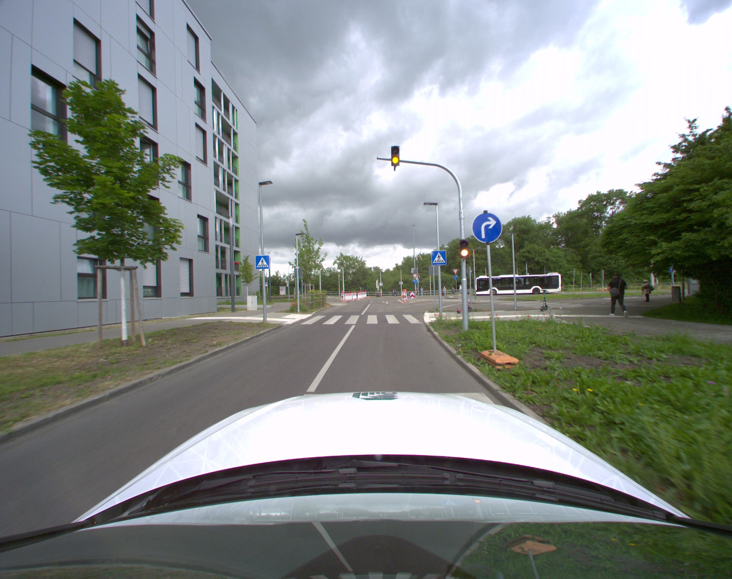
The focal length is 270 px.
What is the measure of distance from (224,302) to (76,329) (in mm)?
18162

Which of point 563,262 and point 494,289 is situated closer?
point 494,289

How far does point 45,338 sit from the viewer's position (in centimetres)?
806

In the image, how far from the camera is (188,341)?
7691 millimetres

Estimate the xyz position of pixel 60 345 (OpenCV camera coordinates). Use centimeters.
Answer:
(-763, 141, 673)

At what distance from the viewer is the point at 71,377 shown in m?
4.49

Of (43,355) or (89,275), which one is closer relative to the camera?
(43,355)

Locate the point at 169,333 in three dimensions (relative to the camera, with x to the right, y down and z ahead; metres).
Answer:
(-6.38, 1.43, 8.69)

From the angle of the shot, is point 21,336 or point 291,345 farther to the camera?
point 21,336

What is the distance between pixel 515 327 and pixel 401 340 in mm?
4005

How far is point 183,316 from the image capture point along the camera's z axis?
48.9ft

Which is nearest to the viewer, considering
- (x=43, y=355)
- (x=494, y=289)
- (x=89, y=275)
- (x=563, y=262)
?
(x=43, y=355)

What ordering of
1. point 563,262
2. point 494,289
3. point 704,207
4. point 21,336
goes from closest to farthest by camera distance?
1. point 704,207
2. point 21,336
3. point 494,289
4. point 563,262

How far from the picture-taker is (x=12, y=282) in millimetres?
8450

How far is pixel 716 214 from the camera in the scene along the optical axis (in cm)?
689

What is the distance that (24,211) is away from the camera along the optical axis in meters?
8.81

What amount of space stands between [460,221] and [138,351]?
9.42 metres

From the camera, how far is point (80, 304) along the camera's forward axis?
33.8 ft

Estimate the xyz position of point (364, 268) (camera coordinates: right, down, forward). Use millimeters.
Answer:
(-1772, -4745, 68492)

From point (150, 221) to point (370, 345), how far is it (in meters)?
6.67

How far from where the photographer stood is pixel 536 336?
7.01m

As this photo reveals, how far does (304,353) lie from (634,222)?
1197 cm

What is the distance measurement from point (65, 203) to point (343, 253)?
2584 inches
